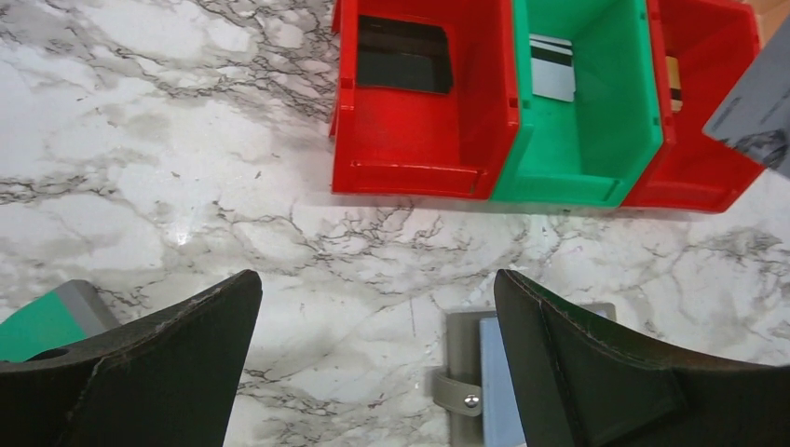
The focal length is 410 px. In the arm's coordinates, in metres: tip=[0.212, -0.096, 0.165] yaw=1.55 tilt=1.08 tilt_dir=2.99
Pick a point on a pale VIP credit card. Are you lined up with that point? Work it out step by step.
Pale VIP credit card: at (747, 125)
Where the gripper would land if it went straight down: (335, 292)
Gap right in the image: about 0.203 m
Gap up in the image: about 0.085 m
Image right, in the arm's axes = (cos(yaw), sin(yaw)) = (cos(1.55), sin(1.55)) = (0.021, 1.000)
Image up, in the arm's axes = (-sin(yaw), cos(yaw)) = (-1.000, 0.021)
Move = gap right * image right + gap up * image up = 0.203 * (0.021, 1.000) + 0.085 * (-1.000, 0.021) = (-0.081, 0.205) m
Target = tip + move = (0.212, -0.096) + (-0.081, 0.205) = (0.131, 0.109) m
Distance to move = sqrt((-0.081)^2 + 0.205^2) = 0.220 m
Lined up (within 0.02 m)? 0.220 >= 0.02, so no
